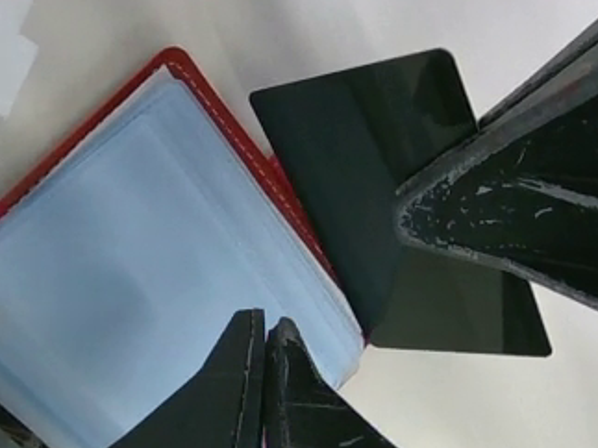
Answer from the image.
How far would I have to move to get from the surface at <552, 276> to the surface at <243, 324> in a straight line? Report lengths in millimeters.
65 millimeters

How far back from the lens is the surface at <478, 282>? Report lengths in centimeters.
17.4 centimeters

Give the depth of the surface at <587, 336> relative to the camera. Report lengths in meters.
0.296 meters

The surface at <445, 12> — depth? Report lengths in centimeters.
23.9 centimeters

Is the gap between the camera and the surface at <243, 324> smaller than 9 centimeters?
no

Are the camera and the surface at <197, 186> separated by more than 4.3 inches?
yes

